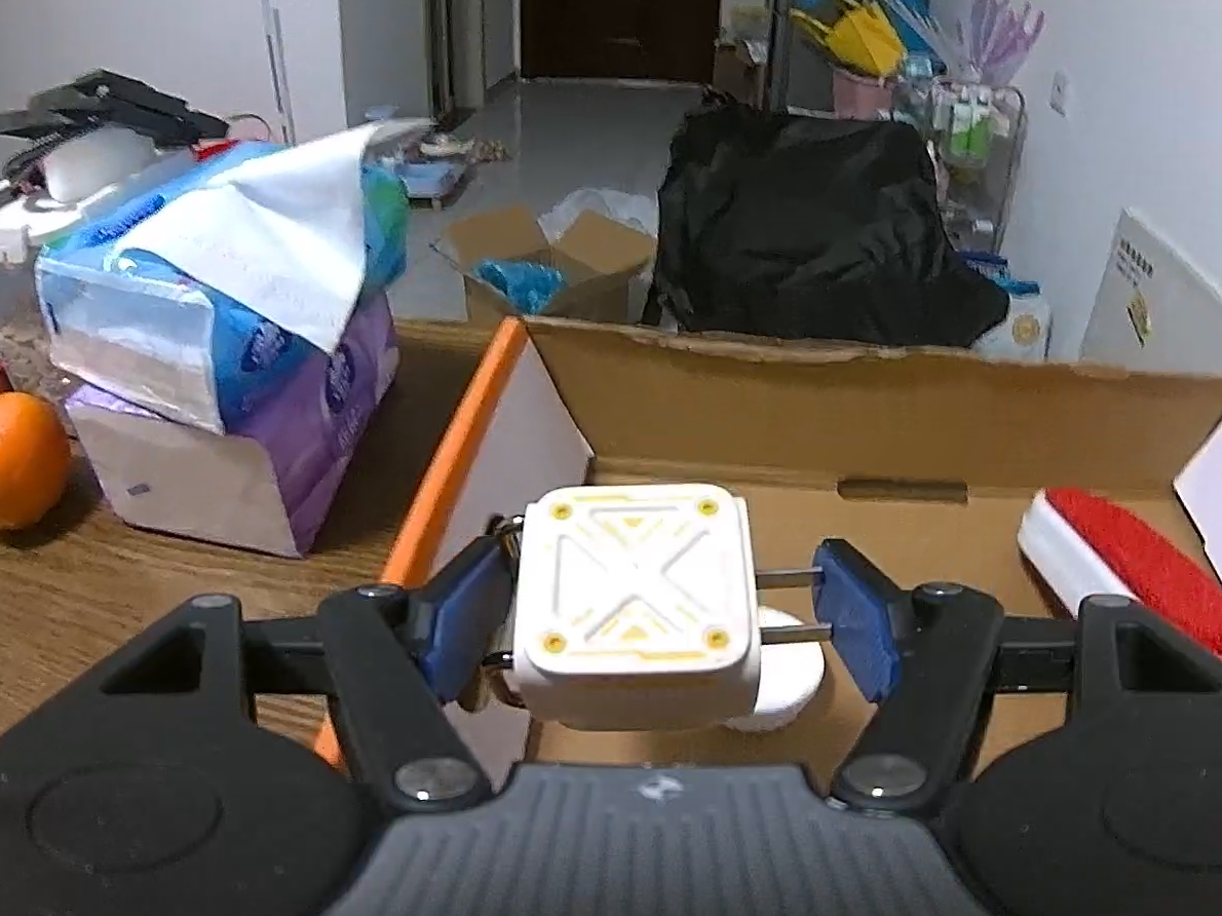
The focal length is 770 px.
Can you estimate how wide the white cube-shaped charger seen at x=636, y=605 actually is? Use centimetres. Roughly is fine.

4 centimetres, roughly.

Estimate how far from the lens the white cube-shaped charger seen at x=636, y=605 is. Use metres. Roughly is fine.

0.12 metres.

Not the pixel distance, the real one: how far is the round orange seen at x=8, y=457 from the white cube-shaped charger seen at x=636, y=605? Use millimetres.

292 millimetres or so.

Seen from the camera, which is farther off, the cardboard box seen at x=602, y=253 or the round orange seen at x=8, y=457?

Farther: the cardboard box

